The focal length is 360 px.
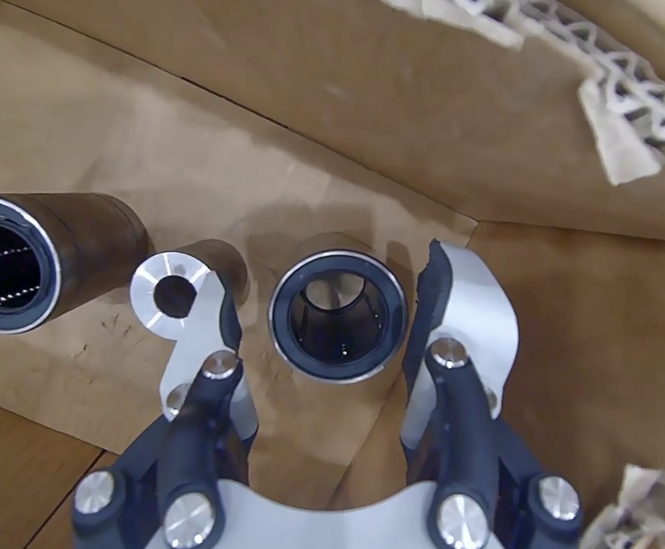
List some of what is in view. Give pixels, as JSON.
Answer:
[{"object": "metal sleeve", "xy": [338, 319]}]

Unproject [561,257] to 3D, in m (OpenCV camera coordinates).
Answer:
(0.079, -0.006, 0.120)

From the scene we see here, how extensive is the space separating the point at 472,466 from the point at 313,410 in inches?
6.47

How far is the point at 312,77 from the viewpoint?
90 mm

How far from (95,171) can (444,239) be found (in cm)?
18.7

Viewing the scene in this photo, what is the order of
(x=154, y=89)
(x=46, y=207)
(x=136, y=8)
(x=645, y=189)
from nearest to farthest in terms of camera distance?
(x=645, y=189) < (x=136, y=8) < (x=46, y=207) < (x=154, y=89)

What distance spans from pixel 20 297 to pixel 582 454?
19.3 cm

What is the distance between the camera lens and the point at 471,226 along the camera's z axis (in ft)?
0.633

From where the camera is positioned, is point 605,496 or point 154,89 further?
point 154,89

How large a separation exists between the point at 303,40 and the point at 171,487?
0.284ft

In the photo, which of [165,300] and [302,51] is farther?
[165,300]

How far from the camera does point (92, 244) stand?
0.479 ft

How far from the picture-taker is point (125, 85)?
17.6cm

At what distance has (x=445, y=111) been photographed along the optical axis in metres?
0.073

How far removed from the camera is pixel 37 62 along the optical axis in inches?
6.81

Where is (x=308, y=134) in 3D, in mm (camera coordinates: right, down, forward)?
(-12, -67, 172)

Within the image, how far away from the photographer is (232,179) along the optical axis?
0.187m

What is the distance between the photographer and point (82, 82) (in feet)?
0.576
